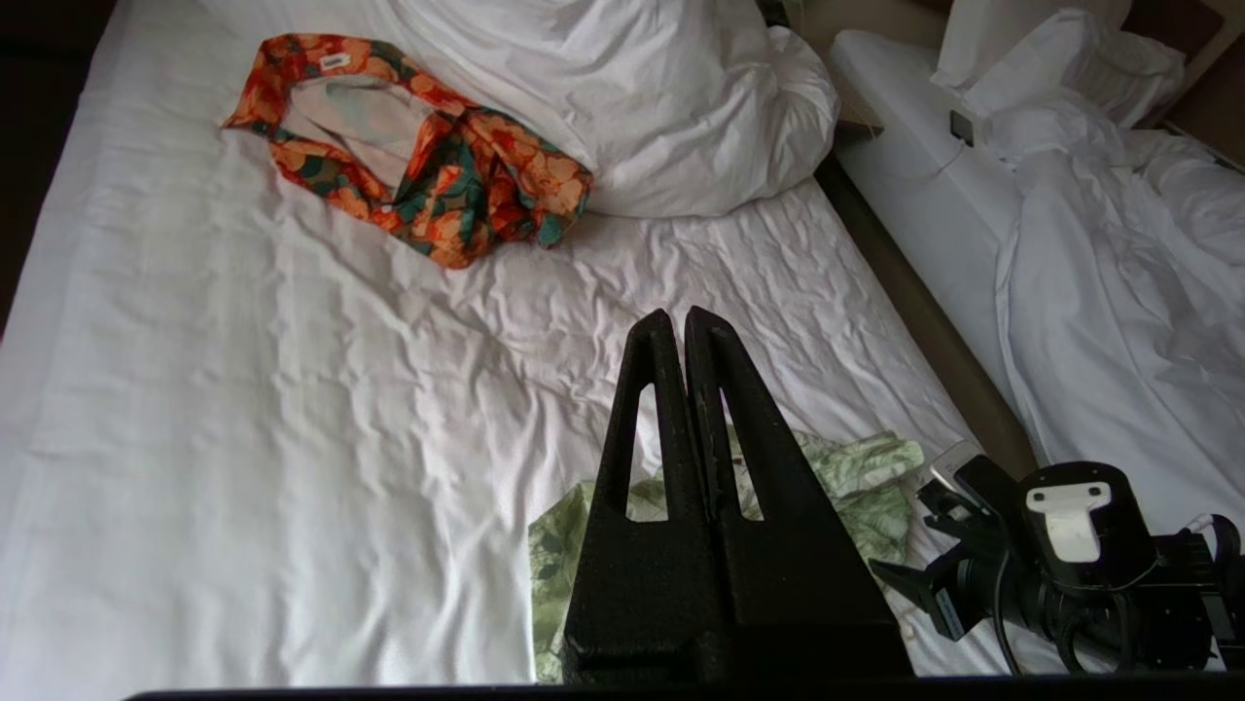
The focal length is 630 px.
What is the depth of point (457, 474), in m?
0.626
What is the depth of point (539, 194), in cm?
80.8
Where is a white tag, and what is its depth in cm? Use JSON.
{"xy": [338, 59], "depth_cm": 79.6}
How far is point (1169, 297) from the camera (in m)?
1.334
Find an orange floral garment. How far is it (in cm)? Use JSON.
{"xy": [494, 188], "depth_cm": 77.8}
